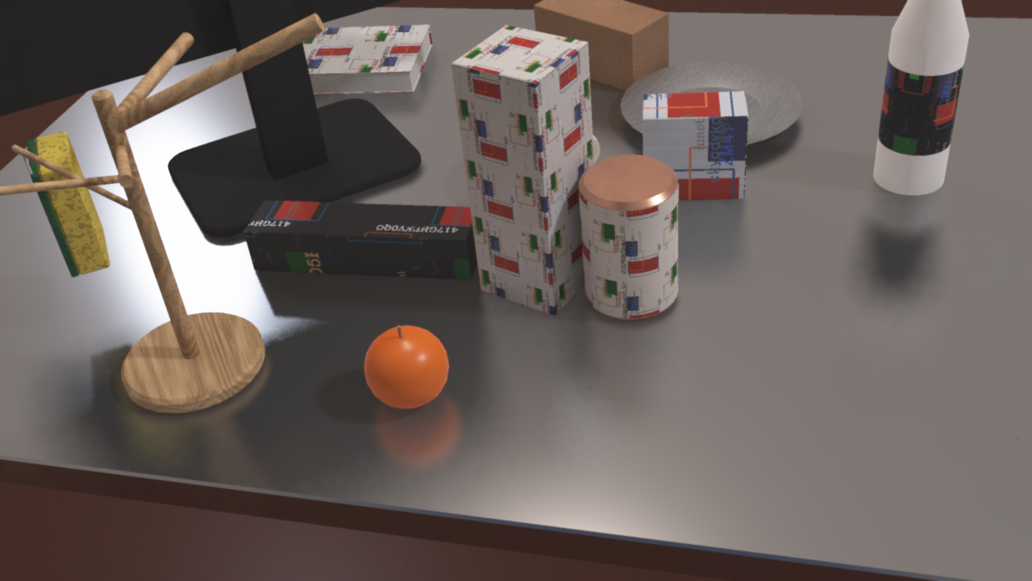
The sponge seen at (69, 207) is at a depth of 85.7 centimeters.
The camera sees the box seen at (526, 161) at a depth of 80.7 centimeters.
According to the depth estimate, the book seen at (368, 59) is 122.7 centimeters from the camera.
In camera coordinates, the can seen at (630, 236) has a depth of 82.0 centimeters.
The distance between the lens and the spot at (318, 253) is 94.5 centimeters.
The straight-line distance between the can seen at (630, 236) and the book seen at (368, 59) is 52.1 centimeters.
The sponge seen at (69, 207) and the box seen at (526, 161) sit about 35.5 centimeters from each other.
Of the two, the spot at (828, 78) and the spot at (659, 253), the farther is the spot at (828, 78).
